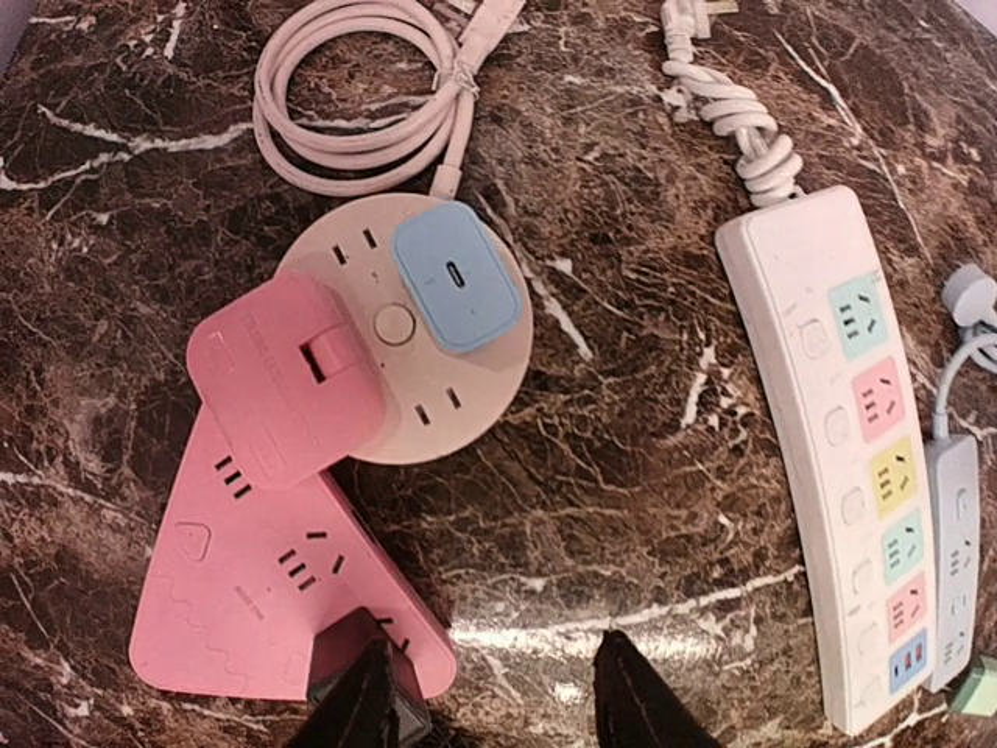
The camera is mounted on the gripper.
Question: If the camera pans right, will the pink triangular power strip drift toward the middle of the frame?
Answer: no

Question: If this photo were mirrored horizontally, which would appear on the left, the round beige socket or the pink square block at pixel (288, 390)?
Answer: the round beige socket

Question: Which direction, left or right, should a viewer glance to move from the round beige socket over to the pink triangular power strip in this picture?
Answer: left

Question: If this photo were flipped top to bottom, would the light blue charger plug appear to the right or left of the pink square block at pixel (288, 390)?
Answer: right

